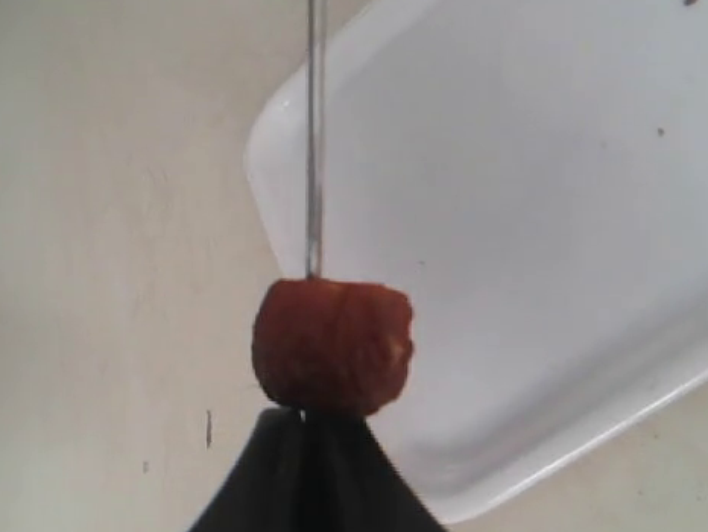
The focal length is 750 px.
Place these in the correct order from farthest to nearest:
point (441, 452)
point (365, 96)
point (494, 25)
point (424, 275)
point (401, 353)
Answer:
point (365, 96) > point (494, 25) > point (424, 275) > point (441, 452) > point (401, 353)

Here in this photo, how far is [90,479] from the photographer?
0.291m

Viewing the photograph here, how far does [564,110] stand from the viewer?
0.230 m

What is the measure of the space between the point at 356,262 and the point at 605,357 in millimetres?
91

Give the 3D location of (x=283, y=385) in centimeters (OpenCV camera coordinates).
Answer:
(-1.0, 1.7, 10.6)

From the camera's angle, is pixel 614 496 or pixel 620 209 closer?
pixel 614 496

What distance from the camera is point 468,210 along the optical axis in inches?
9.26

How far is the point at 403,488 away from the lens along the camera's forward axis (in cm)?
9.2

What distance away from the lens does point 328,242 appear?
0.266 meters

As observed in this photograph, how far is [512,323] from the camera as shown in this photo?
21.0 cm

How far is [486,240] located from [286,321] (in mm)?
131

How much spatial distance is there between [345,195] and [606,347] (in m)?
0.113

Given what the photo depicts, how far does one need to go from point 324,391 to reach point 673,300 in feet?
0.383

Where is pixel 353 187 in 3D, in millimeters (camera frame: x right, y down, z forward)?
(0, -28, 270)

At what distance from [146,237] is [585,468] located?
22.8 cm

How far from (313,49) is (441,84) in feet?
0.268

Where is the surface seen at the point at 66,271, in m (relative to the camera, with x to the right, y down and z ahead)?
(-0.147, 0.003, 0.374)

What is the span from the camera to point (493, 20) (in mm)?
264

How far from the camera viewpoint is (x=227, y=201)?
317mm

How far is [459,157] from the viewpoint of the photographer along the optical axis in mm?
247

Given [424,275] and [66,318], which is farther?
[66,318]

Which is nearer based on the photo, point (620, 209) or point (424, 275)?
point (620, 209)

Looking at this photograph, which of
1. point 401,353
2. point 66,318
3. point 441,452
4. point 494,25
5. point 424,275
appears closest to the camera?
point 401,353
